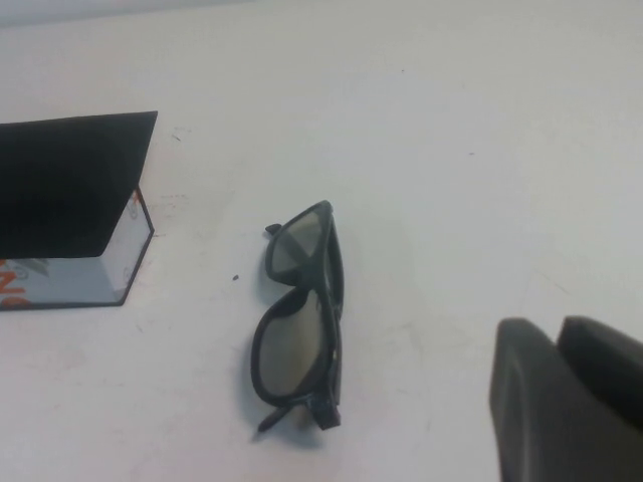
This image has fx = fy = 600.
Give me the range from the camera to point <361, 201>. About 38.6 cm.
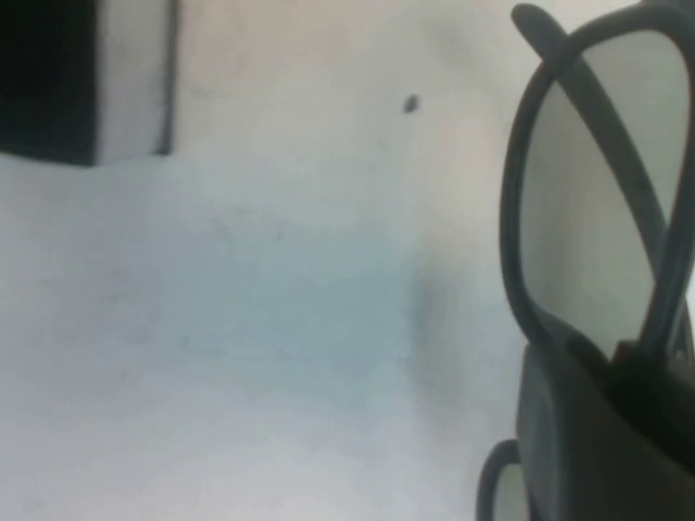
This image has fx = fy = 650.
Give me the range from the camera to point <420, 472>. About 18.3 cm.
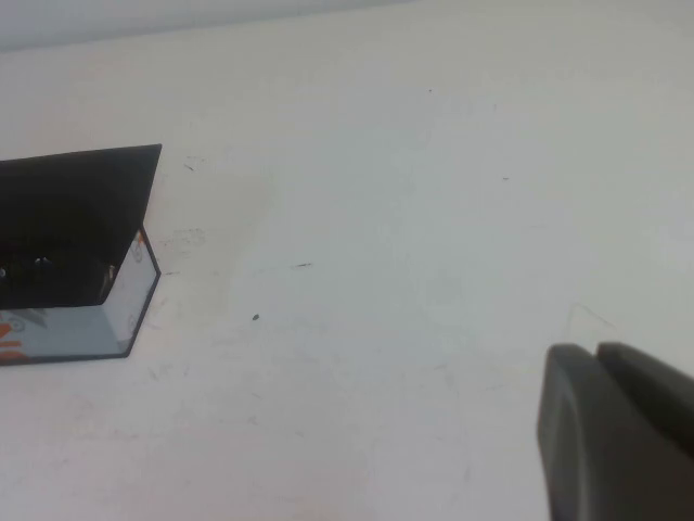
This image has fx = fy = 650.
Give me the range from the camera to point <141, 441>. About 29.0 cm.
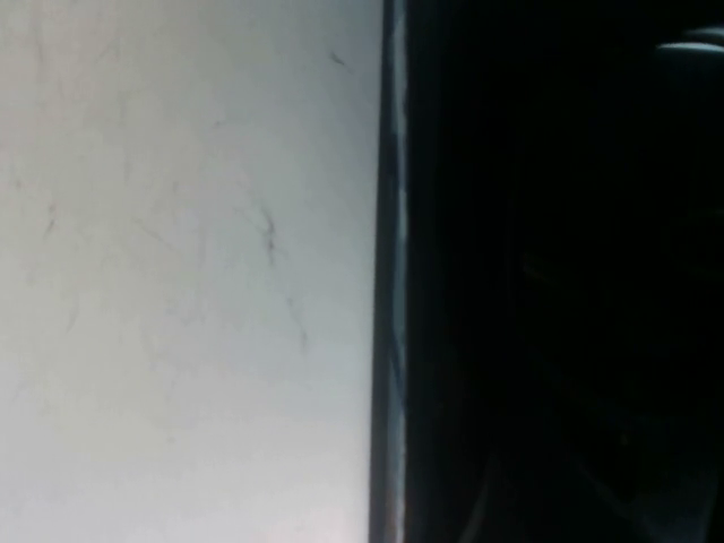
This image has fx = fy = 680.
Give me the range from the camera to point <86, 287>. About 13.2 cm.
